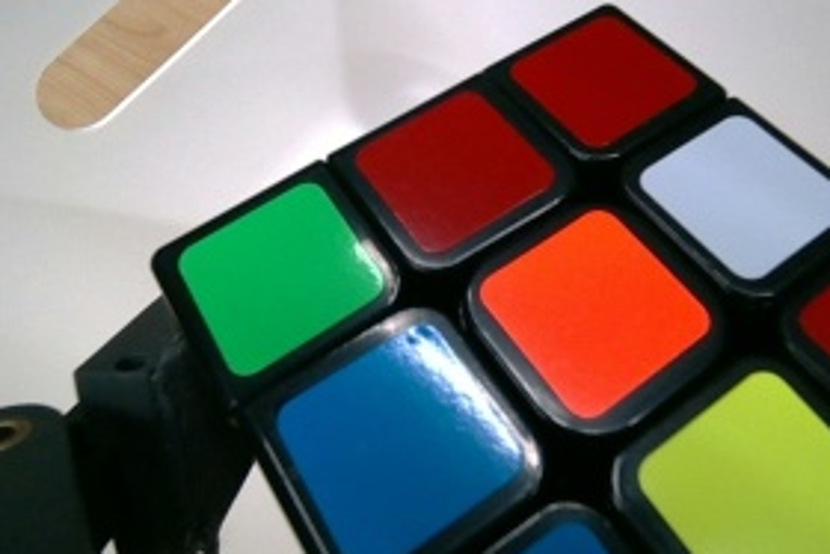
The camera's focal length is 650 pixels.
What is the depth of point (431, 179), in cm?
7.8
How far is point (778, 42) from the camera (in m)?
0.167
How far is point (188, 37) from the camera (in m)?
0.320
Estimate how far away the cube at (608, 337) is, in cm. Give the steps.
Real span ≈ 2.2 cm
Opposite edges: (532, 244), (659, 400)
Apparent span = √((659 − 532)² + (400 − 244)²) = 201 px
Distance = focal length × real span / apparent span = 650 × 2.2 / 201 = 7.1 cm
